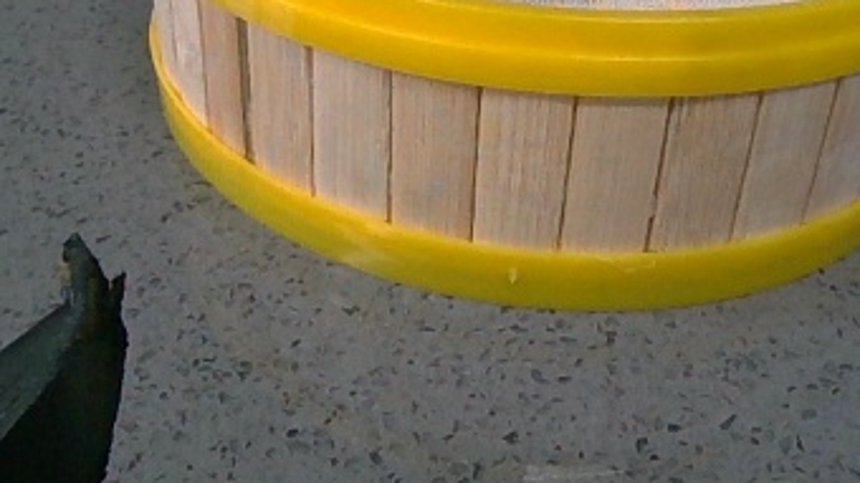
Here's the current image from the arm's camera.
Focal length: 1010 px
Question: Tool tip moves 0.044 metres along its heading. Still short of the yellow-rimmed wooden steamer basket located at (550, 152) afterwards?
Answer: yes

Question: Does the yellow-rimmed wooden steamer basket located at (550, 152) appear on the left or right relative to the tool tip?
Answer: right

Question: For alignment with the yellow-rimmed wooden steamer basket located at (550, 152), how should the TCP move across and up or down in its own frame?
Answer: right: 0.011 metres, down: 0.033 metres

